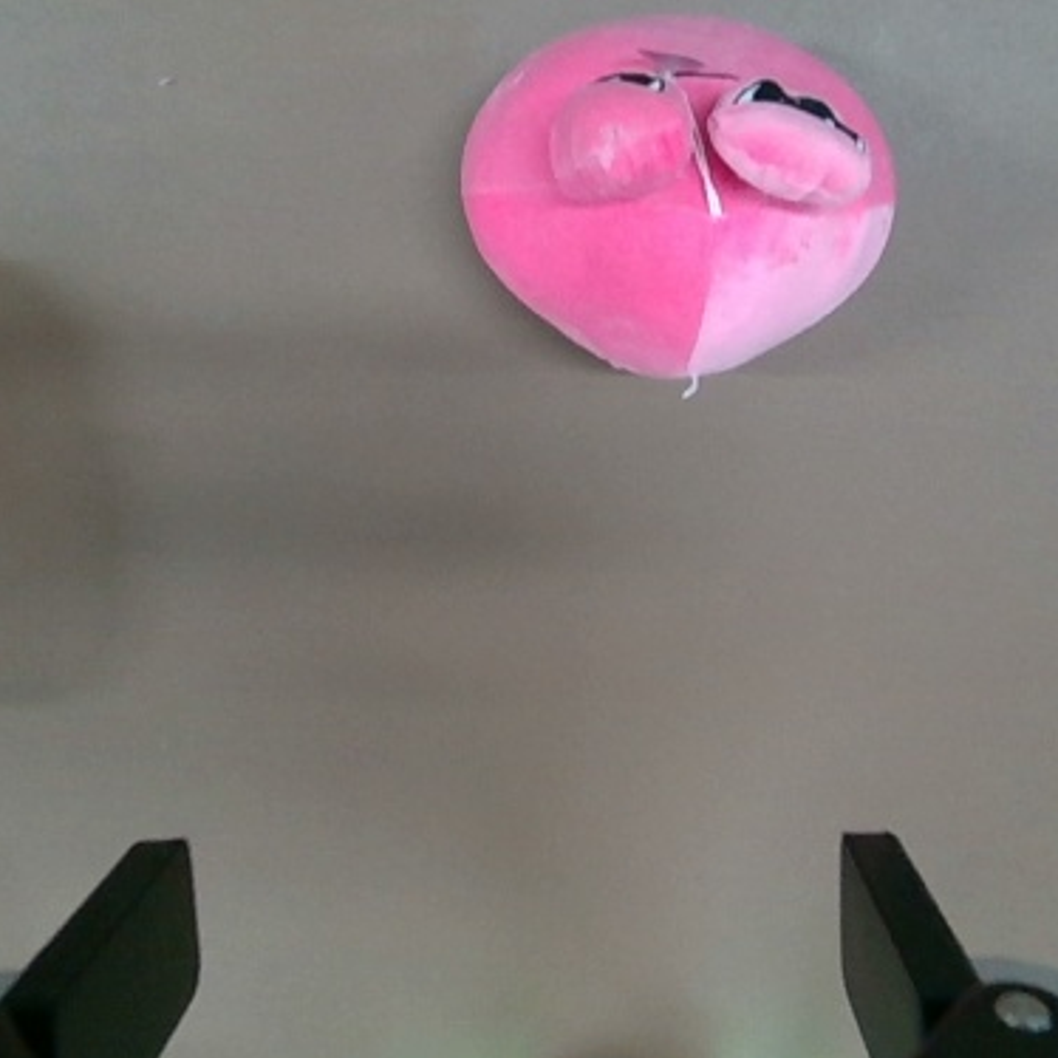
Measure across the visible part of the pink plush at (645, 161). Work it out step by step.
Real span ~ 16.3 cm
Opposite edges: (519, 67), (835, 305)
Span in the image = sqrt((835 - 519)**2 + (305 - 67)**2) = 396 px
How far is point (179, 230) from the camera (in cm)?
56.8
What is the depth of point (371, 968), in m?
0.676
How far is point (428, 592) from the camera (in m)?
0.610
